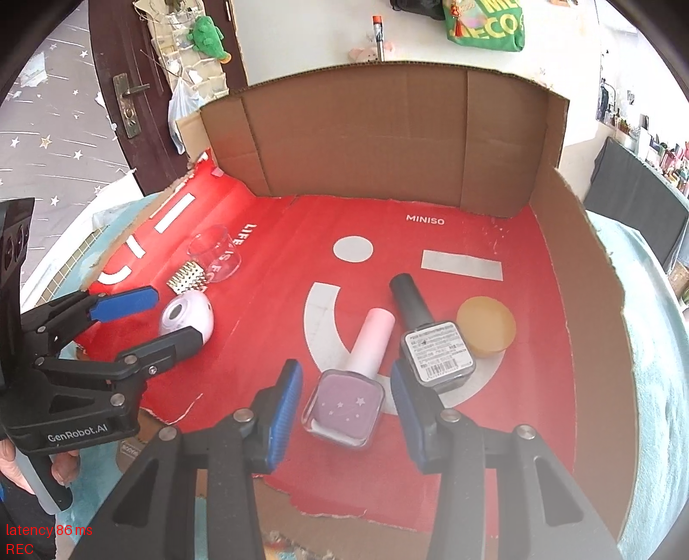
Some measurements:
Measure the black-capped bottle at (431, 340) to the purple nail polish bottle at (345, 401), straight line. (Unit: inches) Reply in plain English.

I'd say 2.1 in.

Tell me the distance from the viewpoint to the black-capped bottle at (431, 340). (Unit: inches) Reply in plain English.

5.1 in or so.

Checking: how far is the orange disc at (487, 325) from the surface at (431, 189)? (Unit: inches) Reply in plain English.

roughly 5.8 in

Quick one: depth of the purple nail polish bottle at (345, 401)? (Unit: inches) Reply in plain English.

The purple nail polish bottle at (345, 401) sits about 4.6 in away.

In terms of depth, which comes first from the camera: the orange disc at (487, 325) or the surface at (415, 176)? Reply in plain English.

the orange disc at (487, 325)

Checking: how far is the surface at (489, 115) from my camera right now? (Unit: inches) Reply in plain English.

It's about 5.8 in away.

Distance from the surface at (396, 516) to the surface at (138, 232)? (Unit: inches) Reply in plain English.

Around 11.9 in.

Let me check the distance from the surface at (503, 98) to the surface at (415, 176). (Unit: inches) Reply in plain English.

It comes to 4.4 in.

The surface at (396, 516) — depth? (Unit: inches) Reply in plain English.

Its depth is about 3.6 in.

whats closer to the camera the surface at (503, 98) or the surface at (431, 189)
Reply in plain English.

The surface at (503, 98) is in front.

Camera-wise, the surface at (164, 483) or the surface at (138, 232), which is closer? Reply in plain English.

The surface at (164, 483), it seems.

